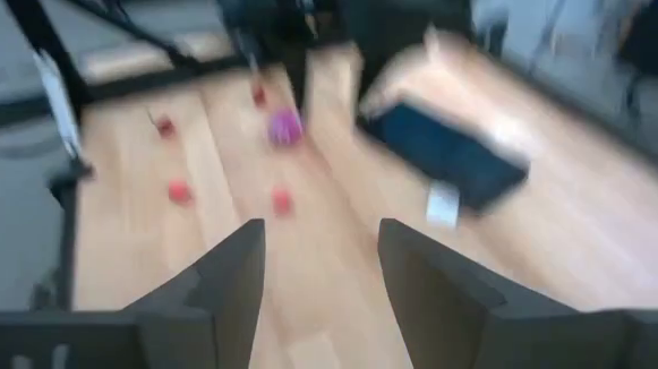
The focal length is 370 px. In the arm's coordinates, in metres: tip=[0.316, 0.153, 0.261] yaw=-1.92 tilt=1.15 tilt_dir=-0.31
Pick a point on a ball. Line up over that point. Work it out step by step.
Ball: at (285, 126)
Spot straight below the gripper: below the picture
Gap right in the picture ≈ -0.045 m
Gap up in the picture ≈ 0.356 m
Picture right, in the arm's axes = (cos(yaw), sin(yaw)) = (cos(-1.92), sin(-1.92)) = (-0.342, -0.940)
Picture up, in the arm's axes = (-sin(yaw), cos(yaw)) = (0.940, -0.342)
Move = gap right · picture right + gap up · picture up = -0.045 · (-0.342, -0.940) + 0.356 · (0.940, -0.342) = (0.350, -0.079) m
New position = tip + move = (0.316, 0.153) + (0.350, -0.079) = (0.666, 0.074) m
Length of the move = √(0.350² + (-0.079)²) = 0.359 m
Lined up before moving (within 0.02 m)? 0.359 ≥ 0.02, so no
